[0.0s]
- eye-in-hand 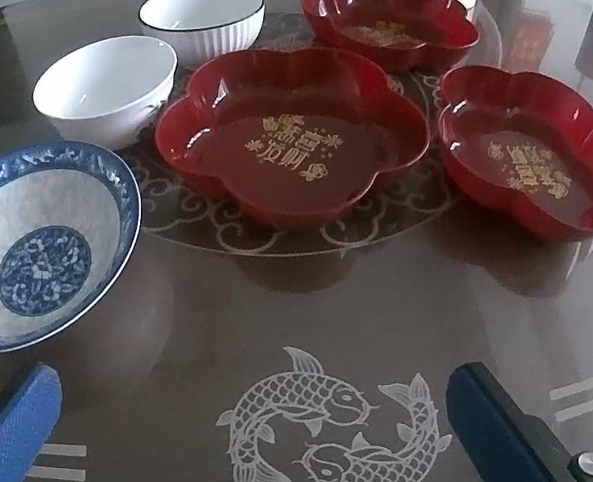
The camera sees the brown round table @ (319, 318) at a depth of 25.6 cm.
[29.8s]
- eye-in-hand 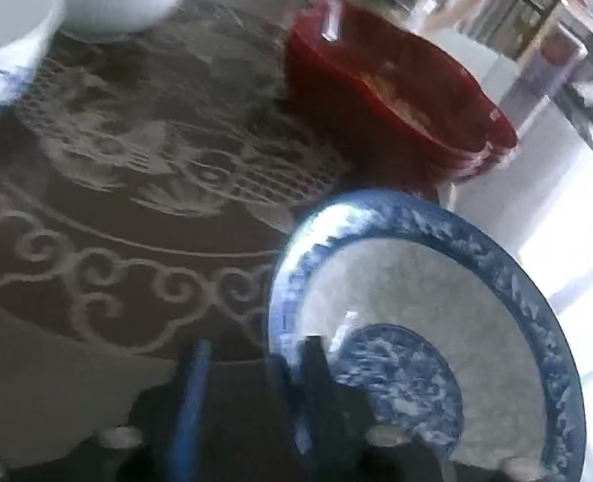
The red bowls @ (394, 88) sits 34.5 cm from the camera.
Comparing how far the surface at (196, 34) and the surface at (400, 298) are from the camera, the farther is the surface at (196, 34).
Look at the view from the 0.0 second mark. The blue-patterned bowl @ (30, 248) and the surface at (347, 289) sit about 20.8 cm from each other.
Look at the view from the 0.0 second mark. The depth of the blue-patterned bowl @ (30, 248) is 26.8 cm.
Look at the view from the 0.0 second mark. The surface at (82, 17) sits 49.4 cm from the camera.
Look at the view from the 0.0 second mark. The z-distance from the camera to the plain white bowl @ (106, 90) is 34.0 cm.
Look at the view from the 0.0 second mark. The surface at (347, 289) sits 26.7 cm from the camera.
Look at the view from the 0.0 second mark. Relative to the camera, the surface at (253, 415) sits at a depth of 22.0 cm.
